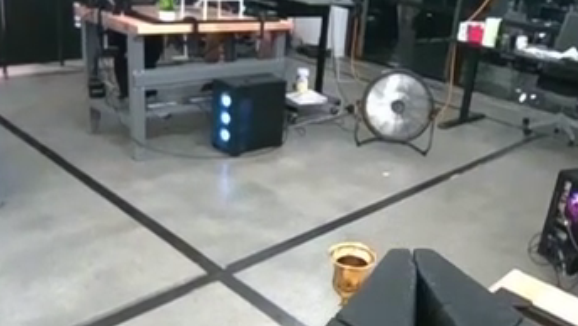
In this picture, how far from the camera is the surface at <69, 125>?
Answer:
13.3 ft
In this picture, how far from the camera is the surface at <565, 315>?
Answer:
2.8 ft
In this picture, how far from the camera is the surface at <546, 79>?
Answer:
13.1 ft
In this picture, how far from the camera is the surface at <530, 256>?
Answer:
8.9 ft
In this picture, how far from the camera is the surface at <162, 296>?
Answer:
7.5 ft
